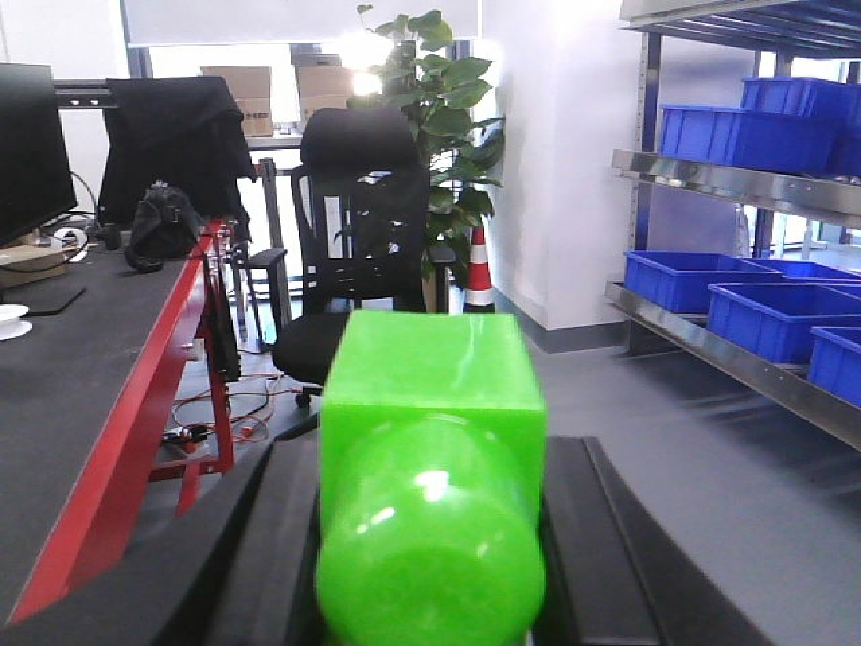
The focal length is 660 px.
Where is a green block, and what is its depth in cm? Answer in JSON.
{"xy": [433, 390], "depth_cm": 9.2}
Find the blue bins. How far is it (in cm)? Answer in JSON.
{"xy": [680, 281], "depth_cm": 226.5}
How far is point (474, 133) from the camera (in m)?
3.168
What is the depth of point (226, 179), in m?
2.068
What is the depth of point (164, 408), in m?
1.033
